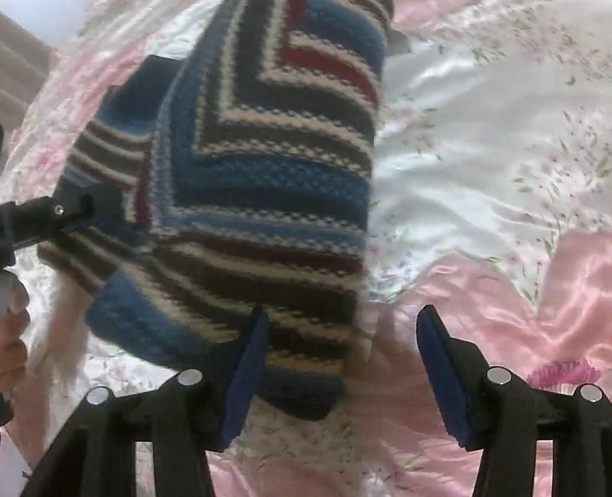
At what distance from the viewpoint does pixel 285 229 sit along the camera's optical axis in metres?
0.149

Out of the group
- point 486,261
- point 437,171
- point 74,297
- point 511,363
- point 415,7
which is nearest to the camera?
point 511,363

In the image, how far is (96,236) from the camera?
28.6 cm

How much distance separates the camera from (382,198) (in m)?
0.186

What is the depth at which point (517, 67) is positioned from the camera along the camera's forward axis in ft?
0.512

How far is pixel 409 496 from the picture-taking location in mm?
127

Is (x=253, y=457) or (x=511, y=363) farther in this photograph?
(x=253, y=457)

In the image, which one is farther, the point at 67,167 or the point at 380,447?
the point at 67,167

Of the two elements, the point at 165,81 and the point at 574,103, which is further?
the point at 165,81

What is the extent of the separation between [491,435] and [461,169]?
0.481 feet

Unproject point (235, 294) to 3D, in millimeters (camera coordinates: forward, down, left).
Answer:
(150, 21, 33)

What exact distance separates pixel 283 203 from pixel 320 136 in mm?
37

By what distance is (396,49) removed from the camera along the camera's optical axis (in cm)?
20.5

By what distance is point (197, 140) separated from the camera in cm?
16.0

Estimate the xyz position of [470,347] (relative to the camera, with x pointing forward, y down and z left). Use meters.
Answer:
(0.086, 0.030, -0.048)

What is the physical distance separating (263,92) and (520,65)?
163mm

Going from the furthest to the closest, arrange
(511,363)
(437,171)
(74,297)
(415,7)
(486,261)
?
(74,297) > (415,7) > (437,171) > (486,261) > (511,363)

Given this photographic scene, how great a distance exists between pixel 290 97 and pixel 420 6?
6.36 inches

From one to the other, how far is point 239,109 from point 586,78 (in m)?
0.210

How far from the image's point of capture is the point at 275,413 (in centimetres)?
17.5

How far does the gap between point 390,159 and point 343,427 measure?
0.512 feet

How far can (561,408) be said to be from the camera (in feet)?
0.193

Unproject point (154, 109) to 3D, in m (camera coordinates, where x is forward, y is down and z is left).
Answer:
(0.298, -0.141, 0.162)
